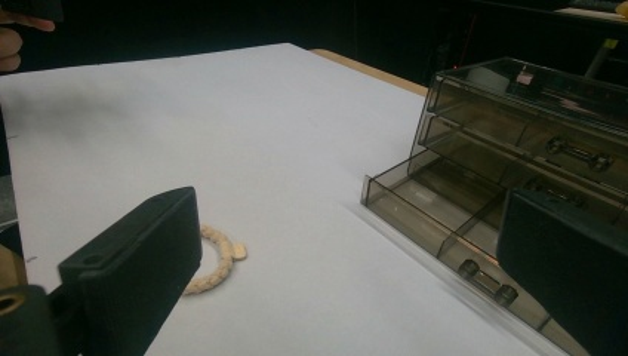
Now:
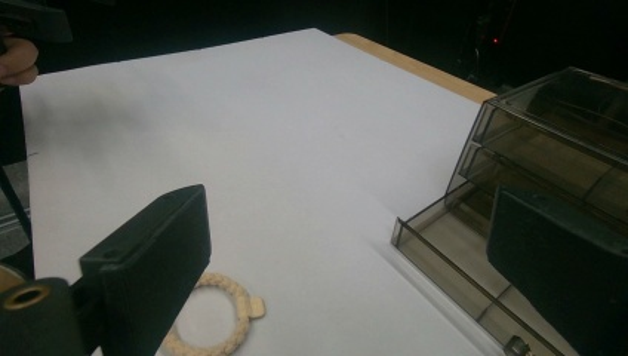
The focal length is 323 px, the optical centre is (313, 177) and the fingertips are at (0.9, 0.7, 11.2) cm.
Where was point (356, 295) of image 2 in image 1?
[329, 242]
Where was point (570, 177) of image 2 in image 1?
[512, 136]
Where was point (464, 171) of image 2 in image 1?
[422, 139]
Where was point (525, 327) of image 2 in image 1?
[474, 248]
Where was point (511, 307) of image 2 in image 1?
[467, 237]
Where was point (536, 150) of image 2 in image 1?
[485, 117]
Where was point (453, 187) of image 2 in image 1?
[415, 154]
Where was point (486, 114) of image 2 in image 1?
[435, 88]
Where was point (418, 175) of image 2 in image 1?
[384, 153]
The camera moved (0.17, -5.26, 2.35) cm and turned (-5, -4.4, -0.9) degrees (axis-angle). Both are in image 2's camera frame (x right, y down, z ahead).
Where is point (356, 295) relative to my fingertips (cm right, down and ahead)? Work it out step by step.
Same point in image 1: (329, 242)
Lens distortion: small
With the camera's turn undone = (329, 242) rotated by (5, 4.4, 0.9) degrees = (353, 214)
Shift in y = 214 - 295 = -81 px
Pixels from centre = 214 - 177 = 37 px
Depth = (focal length · move down - pixels from centre · move ahead) / shift = (323 · (-5.26) - 37 · 2.35) / (-81) = (-1698.98 - 86.95) / (-81) = -1785.93 / (-81) = 22.0 cm
Right of the camera = (x - centre x) · depth / focal length = (356 - 313) · 22.0 / 323 = 2.9 cm
Down from the camera = (y - centre y) · depth / focal length = (295 - 177) · 22.0 / 323 = 8.0 cm
From the fingertips = (right, down, depth) - fingertips = (2.9, 8.0, 22.0) - (0.9, 0.7, 11.2) = (2.0, 7.3, 10.8) cm
Between the fingers? no
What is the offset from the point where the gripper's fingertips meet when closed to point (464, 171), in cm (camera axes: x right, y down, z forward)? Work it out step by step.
Same point in image 1: (422, 139)
Lens distortion: small
With the camera's turn undone = (422, 139) rotated by (5, 4.4, 0.9) degrees = (453, 110)
Shift in y = 110 - 171 = -61 px
Pixels from centre = 110 - 177 = -67 px
Depth = (focal length · move down - pixels from centre · move ahead) / shift = (323 · (-5.26) - (-67) · 2.35) / (-61) = (-1698.98 - (-157.45)) / (-61) = -1541.53 / (-61) = 25.3 cm
Right of the camera = (x - centre x) · depth / focal length = (464 - 313) · 25.3 / 323 = 11.8 cm
Down from the camera = (y - centre y) · depth / focal length = (171 - 177) · 25.3 / 323 = -0.5 cm
From the fingertips = (right, down, depth) - fingertips = (11.8, -0.5, 25.3) - (0.9, 0.7, 11.2) = (10.9, -1.2, 14.1) cm
Between the fingers? no
